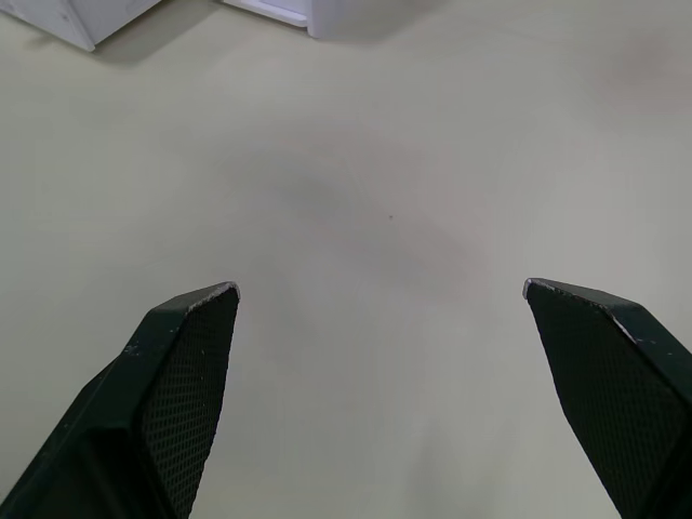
[request] In this picture, how far from the camera is the point at 172,451?
[reply] Somewhere near 6.3cm.
[request] How far into the scene is the point at 160,446, counting from the camera?
[reply] Approximately 6.0cm.
[request] How much further away from here is the point at 441,451 than the point at 590,426?
[reply] Just about 4.2cm.
[request] What depth would a depth sensor at the camera report for the point at 172,430?
[reply] Approximately 6.4cm.
